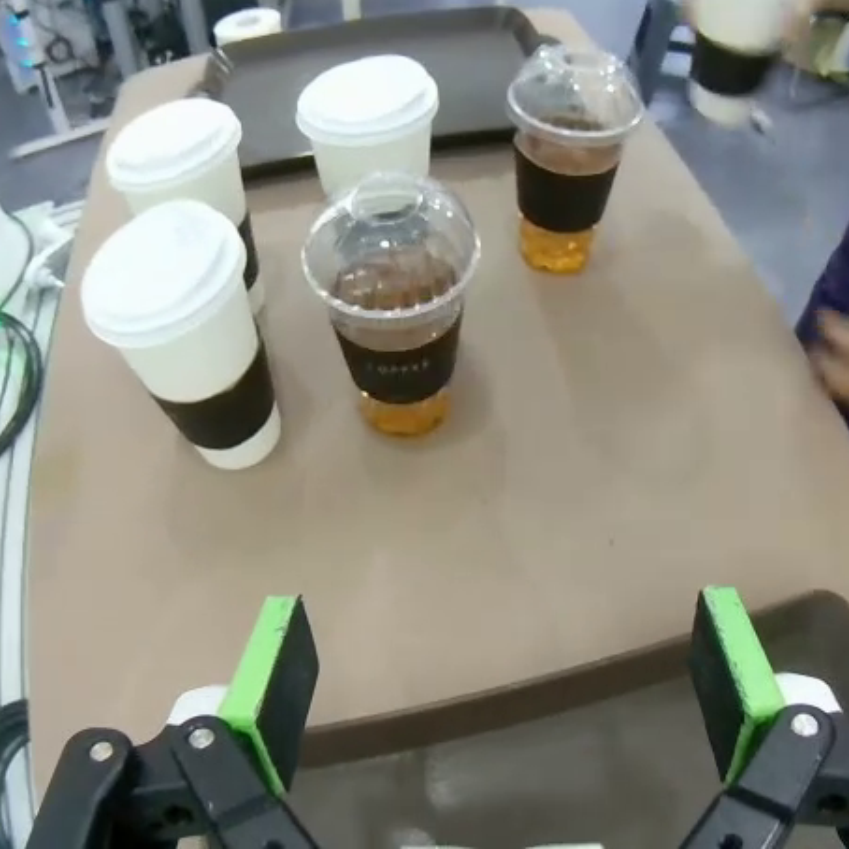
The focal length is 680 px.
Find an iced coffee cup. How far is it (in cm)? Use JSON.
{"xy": [575, 105], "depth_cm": 39.3}
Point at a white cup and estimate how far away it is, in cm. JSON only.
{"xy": [163, 287], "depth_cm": 28.4}
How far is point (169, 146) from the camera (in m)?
0.341
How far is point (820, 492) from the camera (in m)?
0.435
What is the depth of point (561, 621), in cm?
38.1
